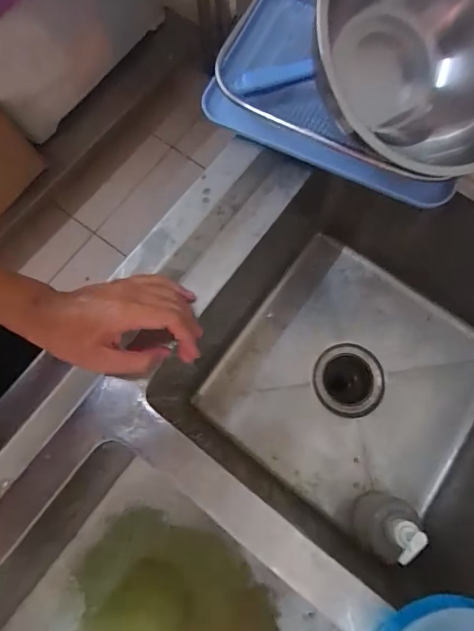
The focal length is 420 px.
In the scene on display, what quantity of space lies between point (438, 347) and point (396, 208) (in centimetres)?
28.9

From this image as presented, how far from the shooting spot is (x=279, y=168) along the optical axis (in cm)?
47.3

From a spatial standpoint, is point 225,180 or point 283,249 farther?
point 283,249

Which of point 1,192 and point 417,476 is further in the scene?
point 1,192

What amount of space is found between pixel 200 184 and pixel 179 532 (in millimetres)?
472

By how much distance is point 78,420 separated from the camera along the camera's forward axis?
0.432 metres

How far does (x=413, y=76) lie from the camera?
0.448 meters

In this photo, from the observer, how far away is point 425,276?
2.332 ft

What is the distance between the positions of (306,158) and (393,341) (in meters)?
0.405

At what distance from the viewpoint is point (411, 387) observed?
2.361 ft

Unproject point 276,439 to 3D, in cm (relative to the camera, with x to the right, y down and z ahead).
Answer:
(6.6, 19.9, 71.3)

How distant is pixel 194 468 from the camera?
1.387 ft

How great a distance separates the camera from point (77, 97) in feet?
4.607

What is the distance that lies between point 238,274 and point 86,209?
0.920 m

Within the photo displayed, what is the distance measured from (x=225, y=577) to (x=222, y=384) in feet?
0.859

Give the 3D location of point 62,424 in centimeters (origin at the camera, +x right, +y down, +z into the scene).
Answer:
(-16.9, 10.4, 43.0)

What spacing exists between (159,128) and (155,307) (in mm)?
1221

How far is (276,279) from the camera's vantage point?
71.4 centimetres

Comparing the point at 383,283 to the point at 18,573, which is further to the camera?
the point at 383,283

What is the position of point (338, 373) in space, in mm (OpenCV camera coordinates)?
(185, 101, 775)

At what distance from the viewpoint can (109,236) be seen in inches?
55.04

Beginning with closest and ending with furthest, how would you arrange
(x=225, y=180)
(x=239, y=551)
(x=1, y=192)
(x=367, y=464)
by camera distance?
(x=225, y=180), (x=239, y=551), (x=367, y=464), (x=1, y=192)

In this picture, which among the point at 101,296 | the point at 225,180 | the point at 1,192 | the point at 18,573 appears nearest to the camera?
the point at 101,296
